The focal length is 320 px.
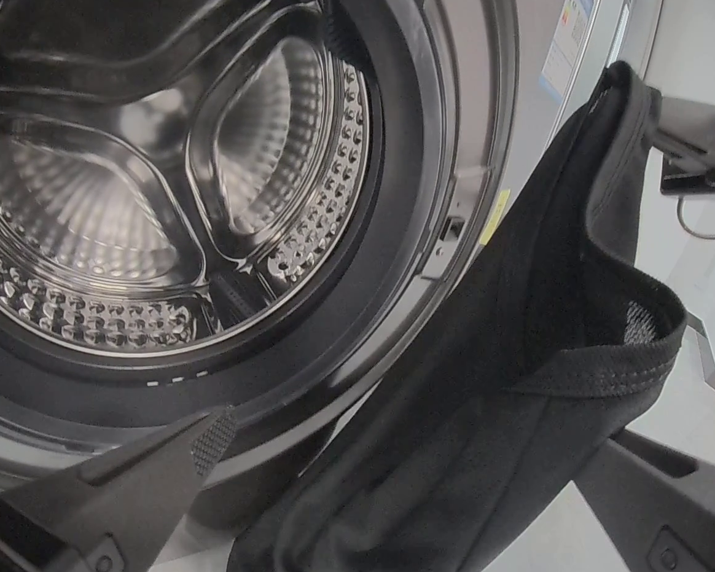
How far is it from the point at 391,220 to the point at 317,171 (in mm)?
290

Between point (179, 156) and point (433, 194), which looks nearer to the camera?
point (433, 194)

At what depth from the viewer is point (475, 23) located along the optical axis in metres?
0.147

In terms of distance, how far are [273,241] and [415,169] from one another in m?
0.353

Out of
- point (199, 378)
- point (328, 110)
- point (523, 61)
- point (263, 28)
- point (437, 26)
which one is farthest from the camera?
point (328, 110)

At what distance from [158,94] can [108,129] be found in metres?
0.072

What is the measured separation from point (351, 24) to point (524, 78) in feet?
0.452

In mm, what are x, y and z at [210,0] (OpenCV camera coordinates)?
(-173, -314, 256)

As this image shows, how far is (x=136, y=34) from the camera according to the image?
0.234 meters

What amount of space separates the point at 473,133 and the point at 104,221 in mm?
430

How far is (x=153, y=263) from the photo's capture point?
410mm

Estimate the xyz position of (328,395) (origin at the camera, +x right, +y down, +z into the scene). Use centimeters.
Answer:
(-2.7, 10.0, 28.7)

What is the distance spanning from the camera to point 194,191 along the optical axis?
0.392 m

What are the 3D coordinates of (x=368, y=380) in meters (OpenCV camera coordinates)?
(0.010, 0.094, 0.313)

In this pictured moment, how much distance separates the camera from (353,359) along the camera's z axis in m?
0.280

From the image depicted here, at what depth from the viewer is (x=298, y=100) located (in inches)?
16.22

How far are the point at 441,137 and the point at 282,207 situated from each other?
359 mm

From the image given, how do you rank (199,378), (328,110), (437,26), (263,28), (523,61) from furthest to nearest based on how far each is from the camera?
1. (328,110)
2. (263,28)
3. (199,378)
4. (523,61)
5. (437,26)

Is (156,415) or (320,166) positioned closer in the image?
(156,415)

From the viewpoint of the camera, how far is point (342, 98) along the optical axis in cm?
40.7

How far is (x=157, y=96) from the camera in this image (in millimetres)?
286

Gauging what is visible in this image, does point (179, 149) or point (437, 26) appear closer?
point (437, 26)

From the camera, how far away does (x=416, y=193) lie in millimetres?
209
